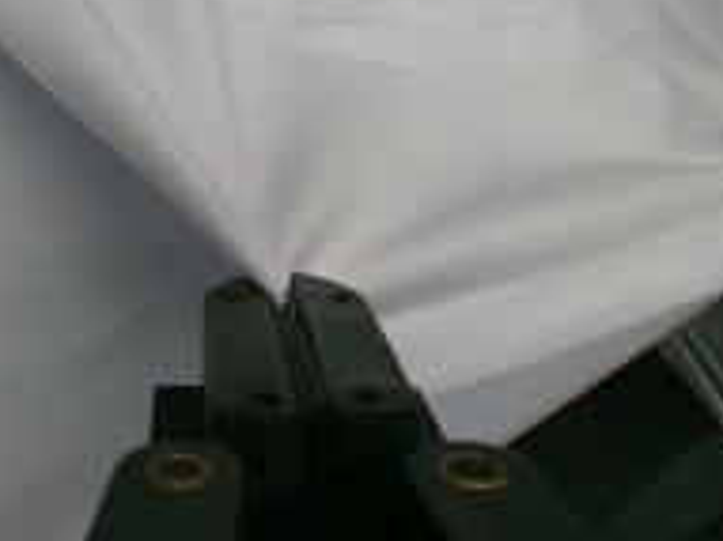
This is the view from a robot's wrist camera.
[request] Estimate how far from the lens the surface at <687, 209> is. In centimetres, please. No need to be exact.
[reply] 20
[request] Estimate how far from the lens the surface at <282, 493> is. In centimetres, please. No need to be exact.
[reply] 8
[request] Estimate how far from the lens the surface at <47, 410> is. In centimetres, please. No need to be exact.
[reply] 13
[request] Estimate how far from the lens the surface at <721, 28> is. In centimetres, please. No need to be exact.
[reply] 22
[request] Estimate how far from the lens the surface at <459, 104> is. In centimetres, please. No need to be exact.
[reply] 19
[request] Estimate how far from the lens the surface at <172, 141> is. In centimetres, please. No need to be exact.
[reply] 13
